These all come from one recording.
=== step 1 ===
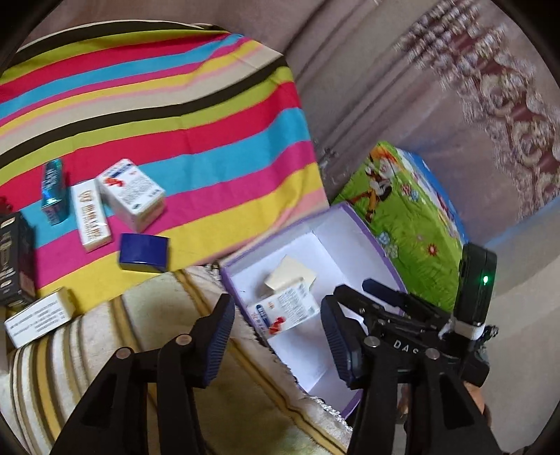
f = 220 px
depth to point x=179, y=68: 351 mm
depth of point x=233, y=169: 294 mm
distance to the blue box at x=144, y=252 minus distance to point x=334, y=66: -412 mm
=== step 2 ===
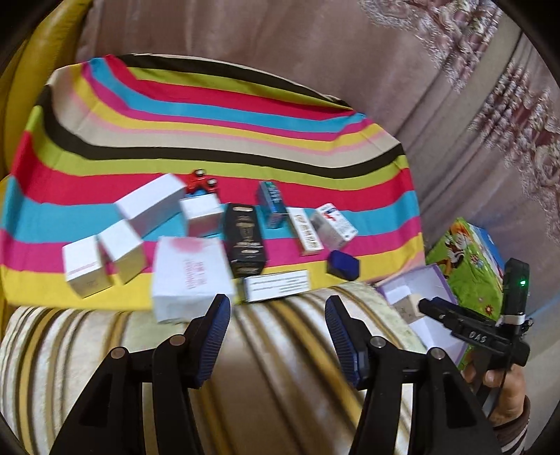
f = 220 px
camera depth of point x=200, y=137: 395 mm
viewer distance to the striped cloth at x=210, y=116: 474 mm
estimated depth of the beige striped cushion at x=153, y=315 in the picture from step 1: 128 mm
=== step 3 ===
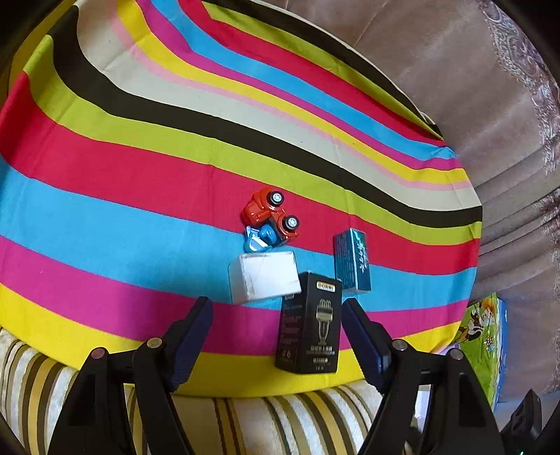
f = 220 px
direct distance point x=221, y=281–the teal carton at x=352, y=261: 130 mm
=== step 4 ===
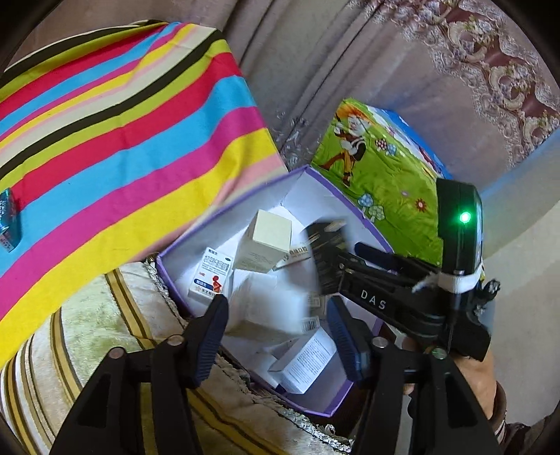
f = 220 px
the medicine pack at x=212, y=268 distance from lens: 273 mm
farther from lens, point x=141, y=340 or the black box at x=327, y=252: The black box at x=327, y=252
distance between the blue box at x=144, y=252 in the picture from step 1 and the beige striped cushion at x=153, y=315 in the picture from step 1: 63 mm
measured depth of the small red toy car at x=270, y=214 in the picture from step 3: 183 mm
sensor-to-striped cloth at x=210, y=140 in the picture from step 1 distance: 302 mm
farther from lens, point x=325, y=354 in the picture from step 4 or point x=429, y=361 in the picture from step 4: Point x=325, y=354 in the picture from step 4
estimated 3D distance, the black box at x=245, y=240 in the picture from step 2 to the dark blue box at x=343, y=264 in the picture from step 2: 145 mm
